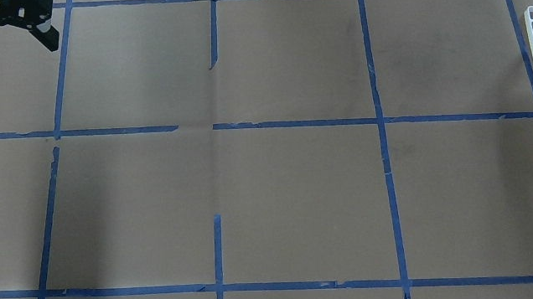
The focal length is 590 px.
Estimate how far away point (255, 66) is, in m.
0.920
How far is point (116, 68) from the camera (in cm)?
93.8
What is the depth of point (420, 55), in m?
0.914
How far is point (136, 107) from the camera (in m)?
0.904
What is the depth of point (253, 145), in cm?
86.5
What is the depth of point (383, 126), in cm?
86.9
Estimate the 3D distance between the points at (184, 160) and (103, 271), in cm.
19.7
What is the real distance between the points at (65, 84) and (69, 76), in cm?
1.4
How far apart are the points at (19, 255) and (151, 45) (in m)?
0.382
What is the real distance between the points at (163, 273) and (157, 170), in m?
0.152
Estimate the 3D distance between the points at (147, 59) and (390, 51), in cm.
38.3
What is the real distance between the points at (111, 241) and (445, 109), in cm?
52.7
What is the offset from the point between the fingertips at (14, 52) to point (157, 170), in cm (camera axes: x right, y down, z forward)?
11.6, 13.3, 29.2
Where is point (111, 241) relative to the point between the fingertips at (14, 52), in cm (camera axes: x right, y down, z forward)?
5.6, 23.0, 25.1
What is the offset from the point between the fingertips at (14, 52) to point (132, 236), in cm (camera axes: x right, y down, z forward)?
8.6, 22.3, 25.0
